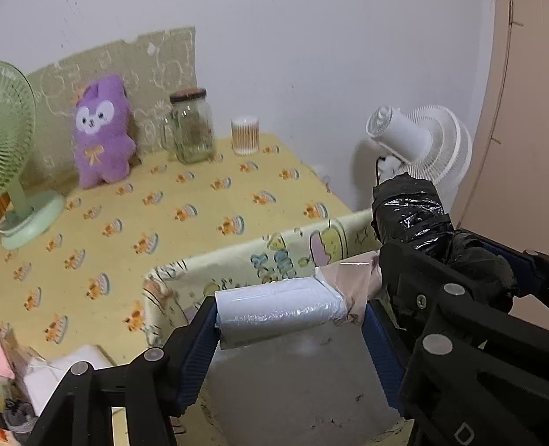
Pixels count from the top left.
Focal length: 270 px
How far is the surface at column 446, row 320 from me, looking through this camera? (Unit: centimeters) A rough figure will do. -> 6 centimeters.
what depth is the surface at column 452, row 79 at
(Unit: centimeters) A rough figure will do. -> 71 centimeters.
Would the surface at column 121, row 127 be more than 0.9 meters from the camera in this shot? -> No.
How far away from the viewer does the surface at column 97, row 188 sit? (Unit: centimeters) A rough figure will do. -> 46 centimeters.
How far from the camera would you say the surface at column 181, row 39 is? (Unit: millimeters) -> 452 millimeters.
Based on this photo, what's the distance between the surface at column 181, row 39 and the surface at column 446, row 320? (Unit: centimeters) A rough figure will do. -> 62 centimeters.
